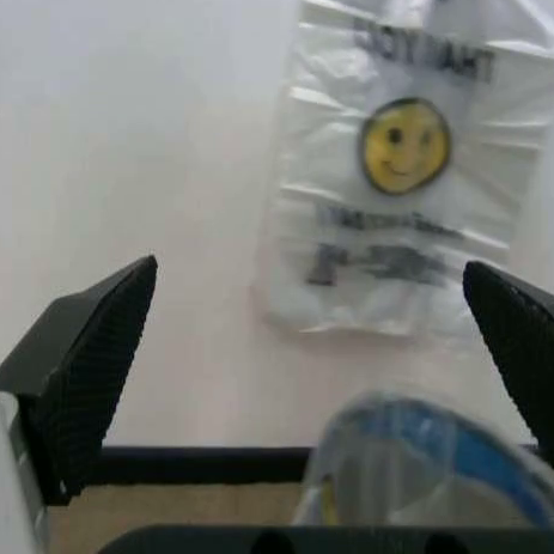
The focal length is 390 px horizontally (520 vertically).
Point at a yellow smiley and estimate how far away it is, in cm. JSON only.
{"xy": [406, 135], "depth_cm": 43.8}
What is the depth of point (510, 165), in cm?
43.8
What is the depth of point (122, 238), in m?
0.45
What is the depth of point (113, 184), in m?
0.42
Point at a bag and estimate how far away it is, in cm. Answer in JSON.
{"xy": [419, 99], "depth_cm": 43.1}
